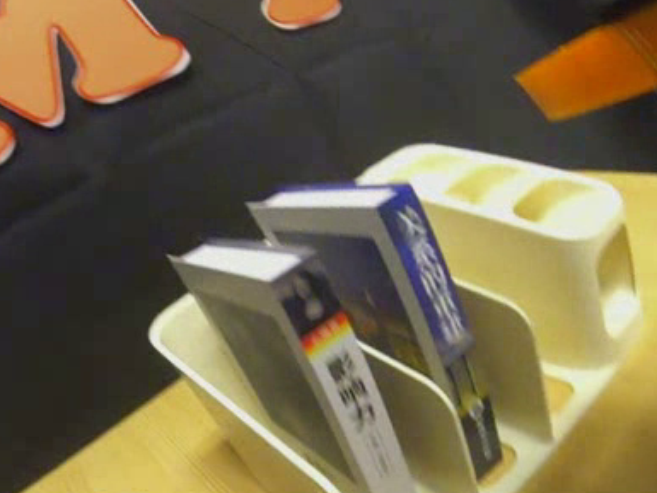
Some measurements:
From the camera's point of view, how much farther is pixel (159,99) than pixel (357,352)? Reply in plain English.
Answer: About 35 centimeters.
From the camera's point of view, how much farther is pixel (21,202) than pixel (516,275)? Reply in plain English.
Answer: About 9 centimeters.
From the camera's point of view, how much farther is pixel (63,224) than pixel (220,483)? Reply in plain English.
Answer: About 9 centimeters.
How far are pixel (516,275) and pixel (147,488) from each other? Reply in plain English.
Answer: It's about 45 centimeters.
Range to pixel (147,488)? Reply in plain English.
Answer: Around 51 centimeters.
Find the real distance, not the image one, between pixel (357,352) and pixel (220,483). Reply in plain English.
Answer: Roughly 30 centimeters in a straight line.
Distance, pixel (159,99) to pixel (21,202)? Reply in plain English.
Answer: Around 23 centimeters, point to point.
